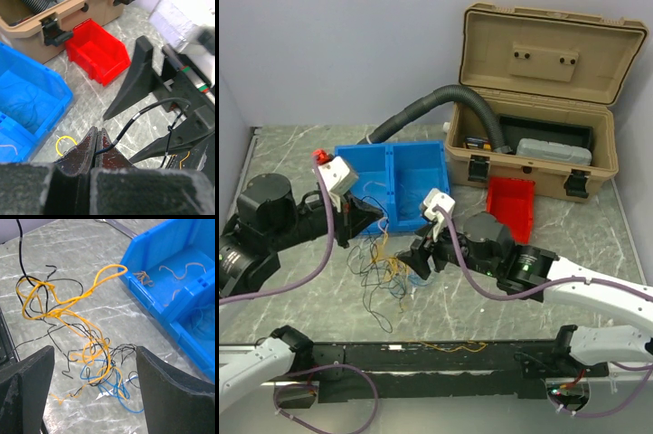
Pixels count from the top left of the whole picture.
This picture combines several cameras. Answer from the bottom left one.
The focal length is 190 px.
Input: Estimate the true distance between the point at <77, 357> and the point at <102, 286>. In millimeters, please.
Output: Around 180 mm, point to point.
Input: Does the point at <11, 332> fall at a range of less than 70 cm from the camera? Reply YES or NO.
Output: YES
